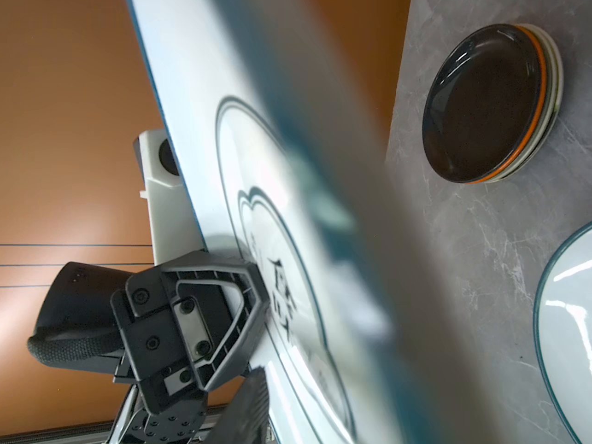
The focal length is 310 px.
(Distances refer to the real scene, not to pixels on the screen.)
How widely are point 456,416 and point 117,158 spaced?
2.060 ft

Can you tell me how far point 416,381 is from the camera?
0.060 m

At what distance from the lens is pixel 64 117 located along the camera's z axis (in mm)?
550

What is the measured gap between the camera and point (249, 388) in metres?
0.087

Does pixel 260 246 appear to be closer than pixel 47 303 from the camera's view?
Yes

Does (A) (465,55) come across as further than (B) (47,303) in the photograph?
Yes

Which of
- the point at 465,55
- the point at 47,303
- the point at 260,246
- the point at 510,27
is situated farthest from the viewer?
the point at 465,55

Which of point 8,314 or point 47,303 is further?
point 8,314

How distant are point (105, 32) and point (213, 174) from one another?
1.774 feet

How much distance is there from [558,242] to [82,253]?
2.341ft

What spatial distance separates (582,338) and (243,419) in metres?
0.268

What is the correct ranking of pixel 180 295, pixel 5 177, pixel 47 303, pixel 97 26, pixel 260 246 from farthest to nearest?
pixel 5 177
pixel 97 26
pixel 47 303
pixel 180 295
pixel 260 246

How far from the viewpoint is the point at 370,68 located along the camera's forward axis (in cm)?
57.8

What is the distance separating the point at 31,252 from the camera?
0.606 m

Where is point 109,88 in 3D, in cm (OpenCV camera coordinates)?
(-29.6, -20.6, 54.7)

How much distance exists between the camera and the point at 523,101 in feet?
0.815

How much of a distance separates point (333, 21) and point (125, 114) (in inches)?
15.40

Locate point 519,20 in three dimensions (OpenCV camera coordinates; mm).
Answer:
(235, -199, 285)

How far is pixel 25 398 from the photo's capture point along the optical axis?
693 millimetres

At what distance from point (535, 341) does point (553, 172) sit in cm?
14.2

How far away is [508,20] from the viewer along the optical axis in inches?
11.79

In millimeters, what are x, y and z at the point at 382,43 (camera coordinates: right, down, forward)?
(170, -326, 569)

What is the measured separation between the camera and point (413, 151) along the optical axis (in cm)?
48.5
